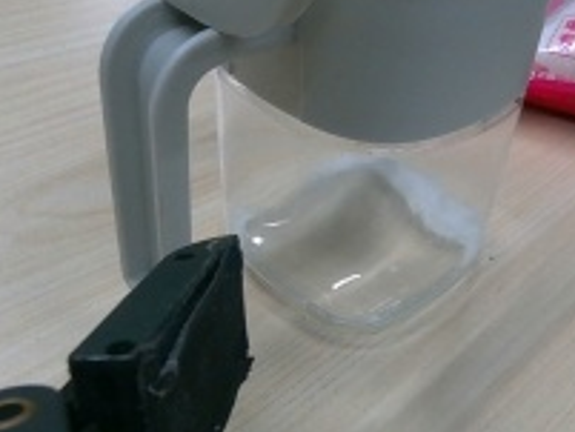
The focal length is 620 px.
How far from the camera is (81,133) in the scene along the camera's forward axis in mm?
259

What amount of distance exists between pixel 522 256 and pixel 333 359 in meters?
0.080

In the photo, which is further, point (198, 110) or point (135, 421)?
point (198, 110)

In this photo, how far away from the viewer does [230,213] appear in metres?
0.198

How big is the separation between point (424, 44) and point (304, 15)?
0.024 metres

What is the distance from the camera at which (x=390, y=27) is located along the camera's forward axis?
0.389 feet

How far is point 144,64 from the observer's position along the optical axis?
0.129 metres

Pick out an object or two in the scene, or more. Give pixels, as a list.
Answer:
- jar (364,155)

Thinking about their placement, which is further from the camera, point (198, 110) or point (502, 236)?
point (198, 110)

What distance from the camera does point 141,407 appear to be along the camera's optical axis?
0.065 m

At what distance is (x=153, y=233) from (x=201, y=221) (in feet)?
0.248

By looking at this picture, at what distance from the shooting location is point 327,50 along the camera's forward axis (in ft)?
0.411

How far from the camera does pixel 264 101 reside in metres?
0.147

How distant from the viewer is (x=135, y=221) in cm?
15.0

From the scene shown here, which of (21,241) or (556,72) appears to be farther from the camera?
(556,72)

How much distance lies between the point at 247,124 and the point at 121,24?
0.047m

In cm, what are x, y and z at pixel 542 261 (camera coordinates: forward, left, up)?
(20.3, -8.8, -1.6)

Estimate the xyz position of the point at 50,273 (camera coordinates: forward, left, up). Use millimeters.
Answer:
(199, 69, -17)
